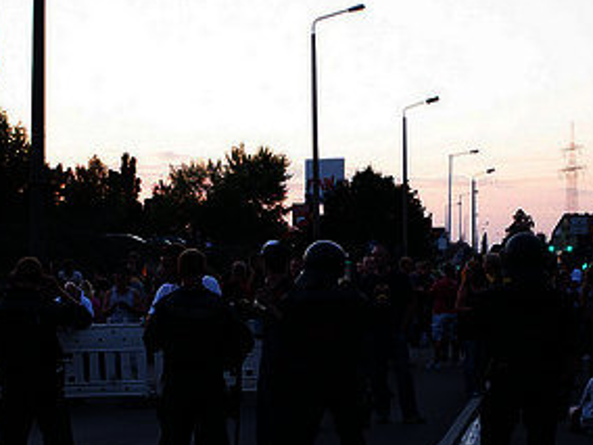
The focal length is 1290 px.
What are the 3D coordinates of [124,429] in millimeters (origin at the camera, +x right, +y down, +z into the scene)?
(-1852, 2224, 13910)

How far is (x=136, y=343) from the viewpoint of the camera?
1420cm

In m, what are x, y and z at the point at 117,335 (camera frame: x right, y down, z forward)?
(-1.94, 1.23, 14.14)

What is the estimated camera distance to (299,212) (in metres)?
40.4

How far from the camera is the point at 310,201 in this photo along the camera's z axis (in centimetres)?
3804

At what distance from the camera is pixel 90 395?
14502mm

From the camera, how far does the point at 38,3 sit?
56.7 feet

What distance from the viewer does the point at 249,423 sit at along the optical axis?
14384mm

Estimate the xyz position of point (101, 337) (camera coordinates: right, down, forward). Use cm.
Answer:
(-214, 126, 1428)

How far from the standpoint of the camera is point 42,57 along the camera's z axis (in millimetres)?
17180

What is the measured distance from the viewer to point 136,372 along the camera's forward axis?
14.4 m

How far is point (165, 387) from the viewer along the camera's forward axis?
329 inches
